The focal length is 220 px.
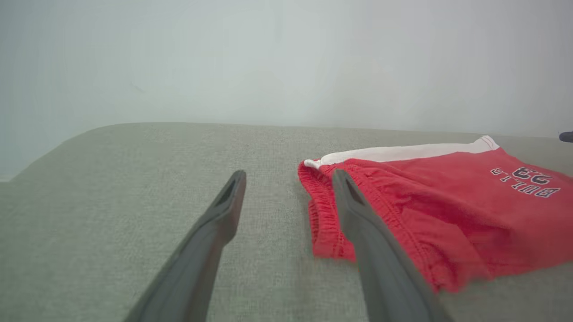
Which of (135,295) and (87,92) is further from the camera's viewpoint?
(87,92)

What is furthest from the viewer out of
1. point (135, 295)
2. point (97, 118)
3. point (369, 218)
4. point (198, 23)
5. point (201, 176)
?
point (97, 118)

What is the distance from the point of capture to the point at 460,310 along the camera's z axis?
0.141 metres

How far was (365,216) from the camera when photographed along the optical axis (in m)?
0.078

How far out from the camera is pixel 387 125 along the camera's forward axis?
533mm

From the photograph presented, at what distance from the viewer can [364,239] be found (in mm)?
72

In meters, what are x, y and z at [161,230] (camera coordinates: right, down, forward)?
(-0.103, 0.050, 0.177)

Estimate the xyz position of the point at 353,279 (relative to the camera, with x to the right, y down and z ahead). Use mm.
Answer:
(48, 79, 154)

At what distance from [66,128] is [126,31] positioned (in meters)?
0.306

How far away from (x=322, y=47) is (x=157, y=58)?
0.333 m

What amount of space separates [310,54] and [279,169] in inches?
12.05

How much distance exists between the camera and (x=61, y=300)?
0.134 m

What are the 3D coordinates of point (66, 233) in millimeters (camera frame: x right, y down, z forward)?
(-186, 53, 172)

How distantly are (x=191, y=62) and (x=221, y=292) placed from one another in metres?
0.446

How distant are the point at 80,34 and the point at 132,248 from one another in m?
0.488

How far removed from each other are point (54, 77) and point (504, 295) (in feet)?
2.555

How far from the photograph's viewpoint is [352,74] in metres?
0.460

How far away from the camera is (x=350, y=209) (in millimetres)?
83

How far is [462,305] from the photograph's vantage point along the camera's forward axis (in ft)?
0.470

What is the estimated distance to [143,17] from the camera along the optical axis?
38.5 centimetres

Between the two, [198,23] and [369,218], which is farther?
[198,23]

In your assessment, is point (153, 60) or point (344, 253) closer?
point (344, 253)

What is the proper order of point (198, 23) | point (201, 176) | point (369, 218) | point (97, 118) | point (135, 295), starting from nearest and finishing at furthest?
point (369, 218)
point (135, 295)
point (201, 176)
point (198, 23)
point (97, 118)
